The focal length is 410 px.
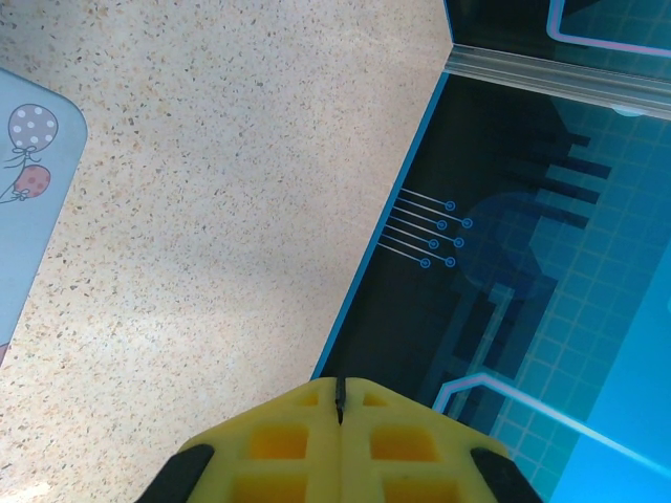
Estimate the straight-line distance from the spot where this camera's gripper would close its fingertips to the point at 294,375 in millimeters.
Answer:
575

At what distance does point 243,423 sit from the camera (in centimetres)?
6.9

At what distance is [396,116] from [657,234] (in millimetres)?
425

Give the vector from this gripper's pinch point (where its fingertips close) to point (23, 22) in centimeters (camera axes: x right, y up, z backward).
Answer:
(-14.8, 14.2, -9.8)

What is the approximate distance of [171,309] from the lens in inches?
13.78

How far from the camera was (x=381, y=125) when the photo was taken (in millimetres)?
566

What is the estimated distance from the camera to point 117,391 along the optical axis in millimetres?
331

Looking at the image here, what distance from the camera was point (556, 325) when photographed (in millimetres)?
636

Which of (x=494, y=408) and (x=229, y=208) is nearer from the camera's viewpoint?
(x=229, y=208)

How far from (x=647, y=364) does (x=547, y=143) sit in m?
0.368

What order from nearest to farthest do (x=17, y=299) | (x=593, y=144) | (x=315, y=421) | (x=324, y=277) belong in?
(x=315, y=421)
(x=17, y=299)
(x=324, y=277)
(x=593, y=144)

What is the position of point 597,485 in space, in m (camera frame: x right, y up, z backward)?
(0.381, -0.342, -0.588)

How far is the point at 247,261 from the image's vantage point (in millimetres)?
419

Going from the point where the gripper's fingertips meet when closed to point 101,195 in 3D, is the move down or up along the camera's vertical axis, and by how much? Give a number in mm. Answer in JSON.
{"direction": "up", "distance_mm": 69}

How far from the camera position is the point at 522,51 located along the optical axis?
2.176 ft

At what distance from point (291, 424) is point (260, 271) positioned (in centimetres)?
38.5

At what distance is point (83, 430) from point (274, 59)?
13.20 inches

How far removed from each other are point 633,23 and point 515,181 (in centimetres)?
25.5

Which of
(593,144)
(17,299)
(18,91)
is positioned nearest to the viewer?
(18,91)

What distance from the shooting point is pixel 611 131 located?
2.095 feet

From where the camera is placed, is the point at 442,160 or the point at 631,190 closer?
the point at 631,190

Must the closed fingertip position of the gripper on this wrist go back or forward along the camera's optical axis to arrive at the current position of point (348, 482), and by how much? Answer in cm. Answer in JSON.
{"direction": "back", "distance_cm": 4.0}

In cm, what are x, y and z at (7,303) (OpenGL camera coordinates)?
(-12.9, -2.1, -16.0)

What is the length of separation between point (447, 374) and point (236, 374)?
0.374m

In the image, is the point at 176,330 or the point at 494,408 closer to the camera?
the point at 176,330

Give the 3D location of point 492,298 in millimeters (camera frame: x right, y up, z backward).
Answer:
(261, -79, -678)

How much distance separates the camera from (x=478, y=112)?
724mm
